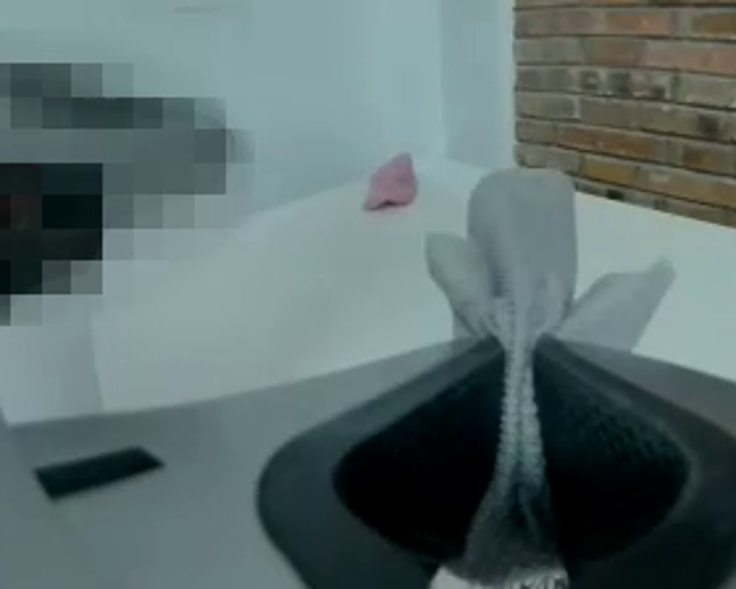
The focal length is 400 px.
As for the grey cloth at pixel (521, 251) and point (350, 53), the farther away is point (350, 53).
Between point (479, 329) and point (232, 261), the more distant from the lens is point (232, 261).
Between point (261, 337) and point (642, 101), the one more in the foreground is point (261, 337).
Point (582, 358) sits 8.8 centimetres from the camera.
The camera is separated from point (732, 235) by 34.5 centimetres.
Measured in 3D, the distance from point (232, 261) to the grey cloth at pixel (521, 251) is 45.1 centimetres.
